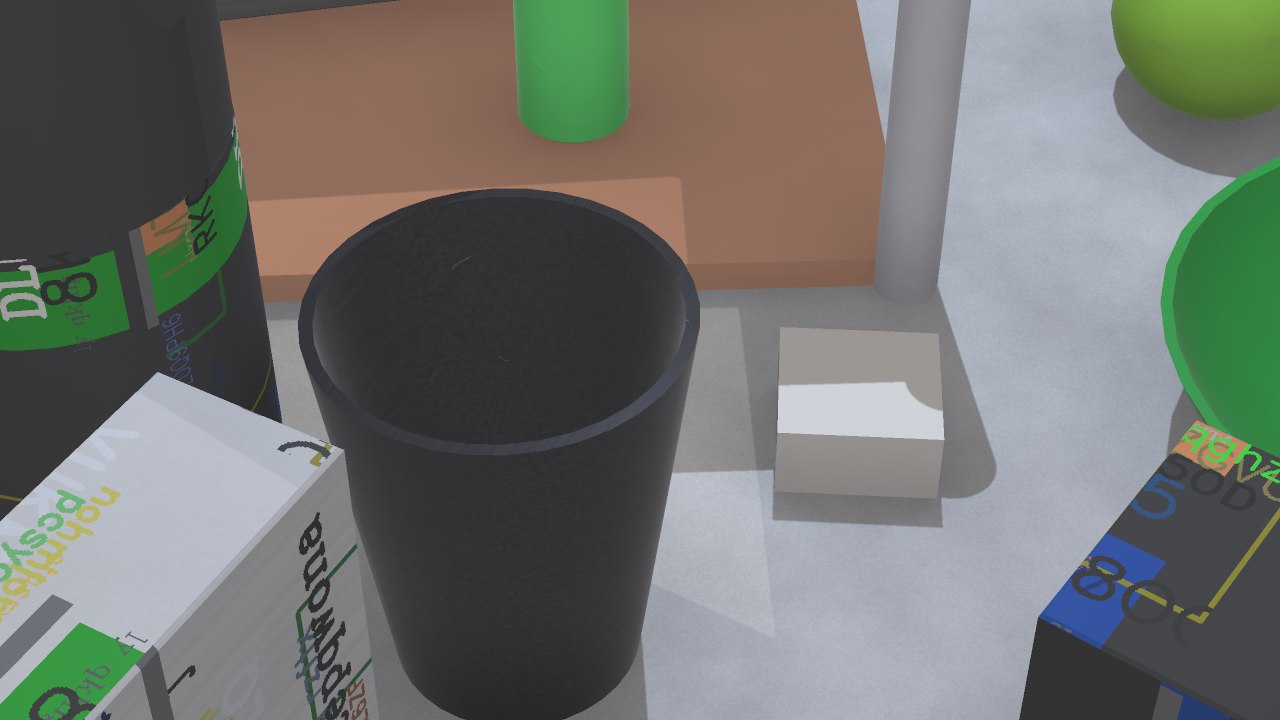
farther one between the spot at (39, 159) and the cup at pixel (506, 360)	cup at pixel (506, 360)
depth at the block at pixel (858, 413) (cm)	55
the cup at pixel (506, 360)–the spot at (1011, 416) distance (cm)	15
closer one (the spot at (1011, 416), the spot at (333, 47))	spot at (1011, 416)
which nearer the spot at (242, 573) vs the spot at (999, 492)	spot at (242, 573)
